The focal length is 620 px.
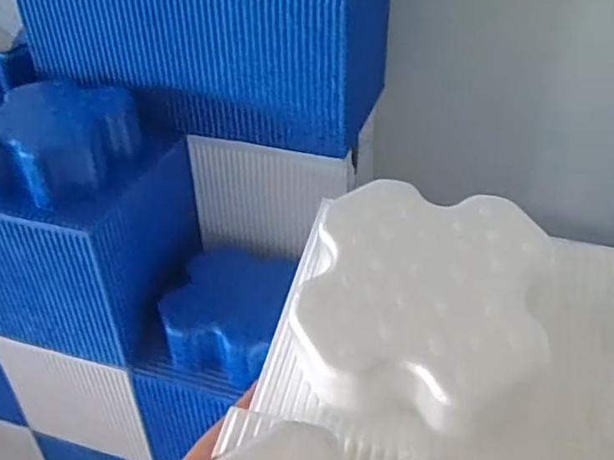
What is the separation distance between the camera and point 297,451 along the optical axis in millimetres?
233

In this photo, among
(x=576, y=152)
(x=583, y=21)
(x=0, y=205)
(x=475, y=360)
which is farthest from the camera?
(x=576, y=152)

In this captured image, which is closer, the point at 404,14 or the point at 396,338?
the point at 396,338

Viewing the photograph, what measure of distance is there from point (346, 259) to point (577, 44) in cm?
38.6

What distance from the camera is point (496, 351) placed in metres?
0.271

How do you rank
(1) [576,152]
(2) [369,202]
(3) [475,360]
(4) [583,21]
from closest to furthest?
(3) [475,360] → (2) [369,202] → (4) [583,21] → (1) [576,152]

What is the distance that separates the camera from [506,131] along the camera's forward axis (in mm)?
625

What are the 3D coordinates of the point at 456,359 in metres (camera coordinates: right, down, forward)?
(0.066, 0.057, 0.271)

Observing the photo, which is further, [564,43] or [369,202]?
[564,43]

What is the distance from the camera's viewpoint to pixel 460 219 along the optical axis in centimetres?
31.6

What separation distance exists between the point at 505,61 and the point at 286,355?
40.1cm

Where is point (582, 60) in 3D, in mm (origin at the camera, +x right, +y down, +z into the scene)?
(254, -157, 563)

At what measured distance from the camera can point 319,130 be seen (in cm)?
51.3

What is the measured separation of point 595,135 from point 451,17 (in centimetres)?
17.9

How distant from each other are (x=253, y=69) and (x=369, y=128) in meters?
0.186

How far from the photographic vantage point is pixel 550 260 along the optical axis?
30.1cm

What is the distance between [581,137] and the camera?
59.7 cm

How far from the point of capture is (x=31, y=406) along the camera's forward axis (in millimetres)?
634

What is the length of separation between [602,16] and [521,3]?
7.0 centimetres

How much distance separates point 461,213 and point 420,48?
33.5 cm

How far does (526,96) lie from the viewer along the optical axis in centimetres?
60.3

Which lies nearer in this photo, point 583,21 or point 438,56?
point 583,21

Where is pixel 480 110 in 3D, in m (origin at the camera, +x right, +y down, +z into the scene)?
(0.177, -0.123, 0.625)
